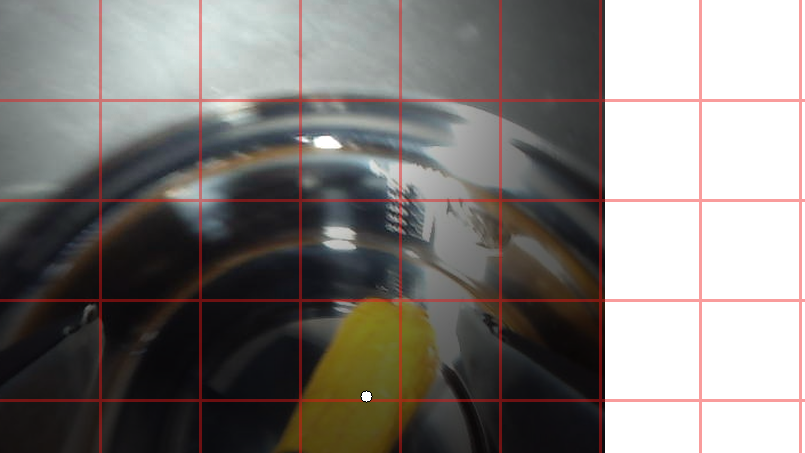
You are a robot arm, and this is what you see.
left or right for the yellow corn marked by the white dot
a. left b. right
b
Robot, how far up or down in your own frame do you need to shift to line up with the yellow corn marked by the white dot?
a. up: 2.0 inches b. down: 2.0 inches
b
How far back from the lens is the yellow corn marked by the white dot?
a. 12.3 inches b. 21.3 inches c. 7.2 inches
c
